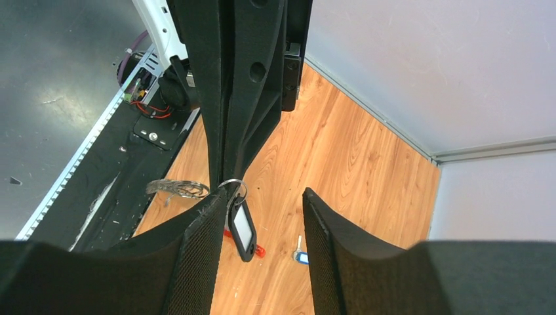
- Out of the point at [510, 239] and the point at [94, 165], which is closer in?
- The point at [94, 165] is in front.
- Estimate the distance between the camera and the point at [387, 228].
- Around 28.7 inches.
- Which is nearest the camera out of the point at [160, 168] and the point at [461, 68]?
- I'd say the point at [160, 168].
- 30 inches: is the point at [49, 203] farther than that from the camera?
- Nope.
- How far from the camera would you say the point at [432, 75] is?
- The depth is 25.3 inches.
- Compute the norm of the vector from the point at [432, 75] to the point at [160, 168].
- 24.2 inches or so.
